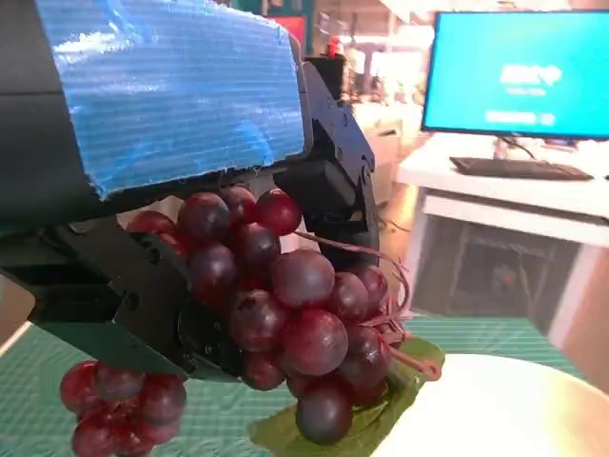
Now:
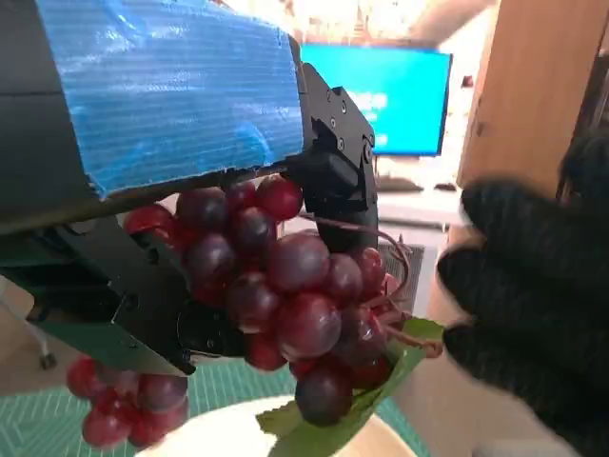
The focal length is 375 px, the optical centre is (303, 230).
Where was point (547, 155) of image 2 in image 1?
out of view
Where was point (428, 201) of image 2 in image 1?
[596, 192]
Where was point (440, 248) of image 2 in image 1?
[607, 246]
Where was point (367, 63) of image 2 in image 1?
[536, 31]
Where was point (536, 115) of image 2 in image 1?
out of view
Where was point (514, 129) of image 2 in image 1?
out of view
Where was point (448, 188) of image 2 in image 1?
out of view
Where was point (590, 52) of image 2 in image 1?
out of view
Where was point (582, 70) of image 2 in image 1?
out of view
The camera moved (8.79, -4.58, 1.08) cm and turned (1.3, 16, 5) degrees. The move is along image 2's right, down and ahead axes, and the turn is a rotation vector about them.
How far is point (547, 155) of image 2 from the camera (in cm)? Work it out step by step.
Match in image 1: out of view, so can't triangulate
Depth by eye ≈ 269.7 cm
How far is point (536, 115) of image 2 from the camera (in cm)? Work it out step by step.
Match in image 1: out of view, so can't triangulate
Depth by eye ≈ 268.8 cm
